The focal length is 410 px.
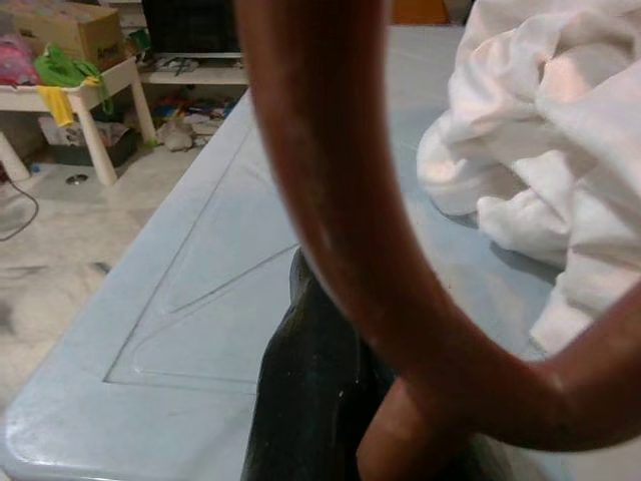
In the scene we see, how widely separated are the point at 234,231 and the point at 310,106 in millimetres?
145

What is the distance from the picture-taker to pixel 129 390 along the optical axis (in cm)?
12.7

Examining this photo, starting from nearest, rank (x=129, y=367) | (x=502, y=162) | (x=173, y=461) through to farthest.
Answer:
(x=173, y=461) < (x=129, y=367) < (x=502, y=162)

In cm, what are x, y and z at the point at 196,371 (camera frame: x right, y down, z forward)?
(-4.1, 4.2, 13.1)

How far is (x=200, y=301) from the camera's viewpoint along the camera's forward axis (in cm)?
15.6

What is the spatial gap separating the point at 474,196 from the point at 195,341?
0.132 meters

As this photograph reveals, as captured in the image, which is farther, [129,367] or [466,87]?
[466,87]

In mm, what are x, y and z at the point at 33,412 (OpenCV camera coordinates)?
(-86, 51, 121)

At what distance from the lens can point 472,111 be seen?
17.2 cm

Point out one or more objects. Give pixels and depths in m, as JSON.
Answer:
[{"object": "red bar", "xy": [331, 230], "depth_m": 0.052}]

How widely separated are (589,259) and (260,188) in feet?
0.497

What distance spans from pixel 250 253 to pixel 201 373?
6.0 centimetres

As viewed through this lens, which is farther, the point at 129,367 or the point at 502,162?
the point at 502,162

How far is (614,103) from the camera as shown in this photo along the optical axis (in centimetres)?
11.6

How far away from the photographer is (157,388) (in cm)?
12.7

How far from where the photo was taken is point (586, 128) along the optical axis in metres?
0.125

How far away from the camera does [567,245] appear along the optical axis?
14.2cm

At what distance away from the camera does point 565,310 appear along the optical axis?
140 mm
